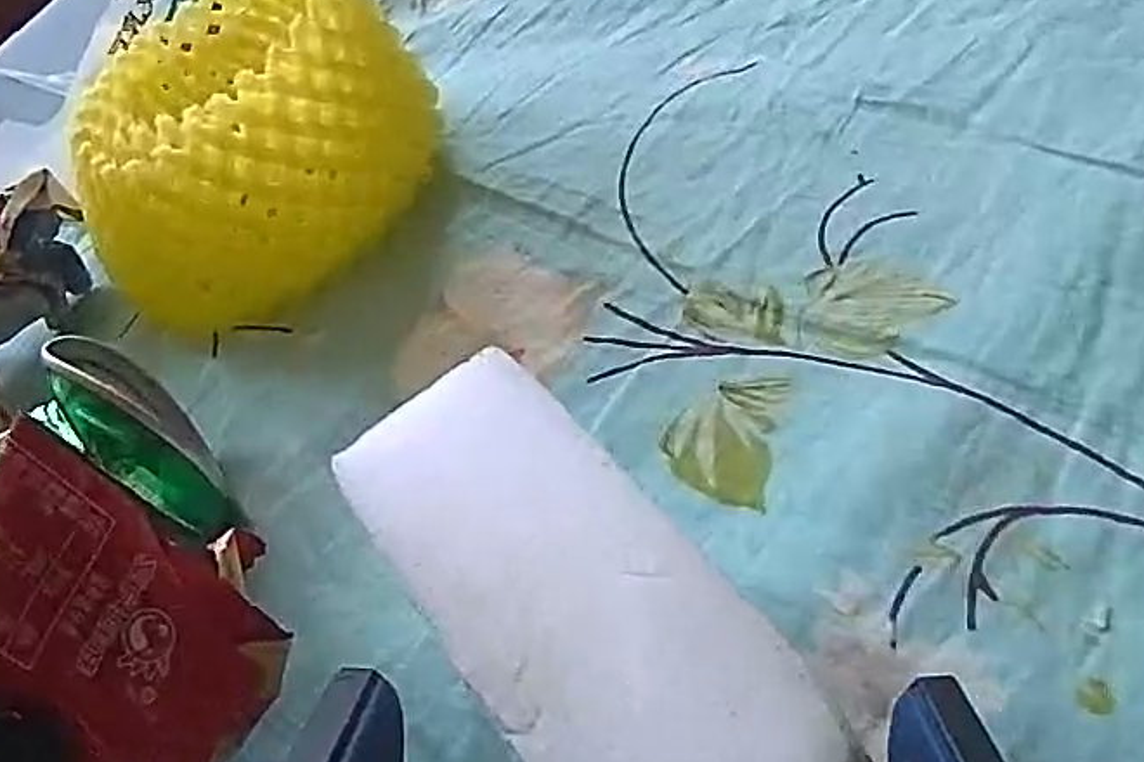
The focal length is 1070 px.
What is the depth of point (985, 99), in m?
0.237
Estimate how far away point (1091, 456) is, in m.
0.164
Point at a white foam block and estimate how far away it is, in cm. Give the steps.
Location: (659, 710)
Endpoints: (515, 751), (730, 587)
Apparent size = √((730 − 515)² + (751 − 587)²) = 270 px
True size ≈ 2.8 cm
Distance from the camera = focal length × true size ÷ apparent size = 1070 × 2.8 ÷ 270 = 11.1 cm
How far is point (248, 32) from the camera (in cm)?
25.4
